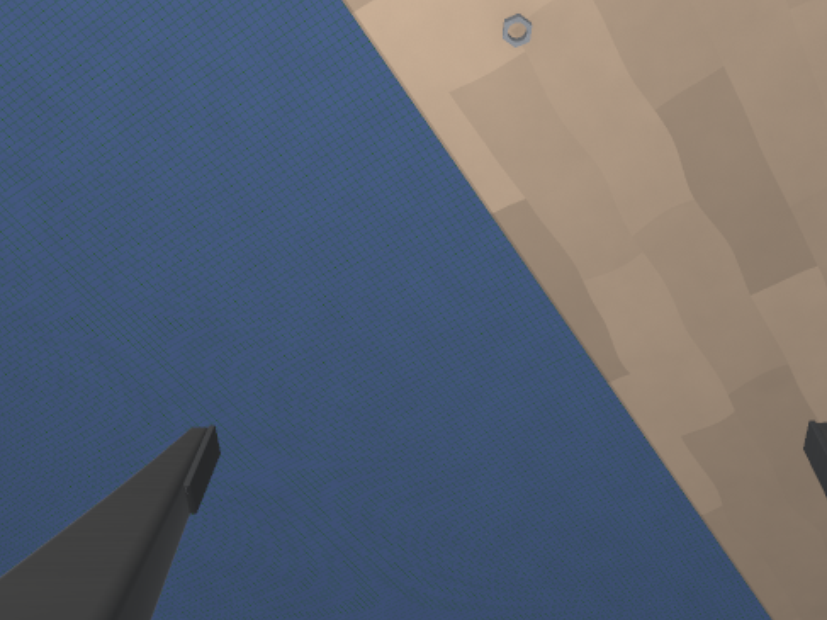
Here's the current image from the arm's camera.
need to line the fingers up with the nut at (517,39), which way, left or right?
right
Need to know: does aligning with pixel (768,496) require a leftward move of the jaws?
no
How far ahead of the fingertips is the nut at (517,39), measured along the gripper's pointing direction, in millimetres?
274
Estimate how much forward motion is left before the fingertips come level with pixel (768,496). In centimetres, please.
28.4
